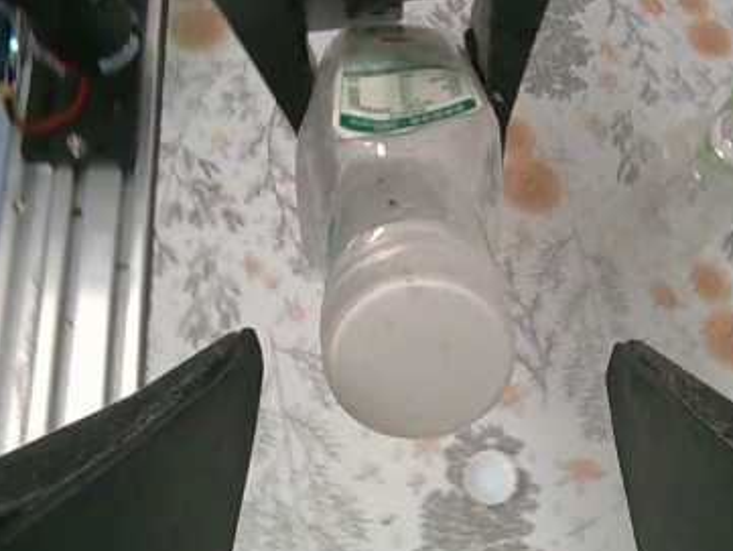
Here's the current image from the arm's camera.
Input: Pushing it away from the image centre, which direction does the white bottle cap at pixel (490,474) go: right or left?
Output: Right
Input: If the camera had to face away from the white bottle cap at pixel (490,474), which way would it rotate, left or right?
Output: Left
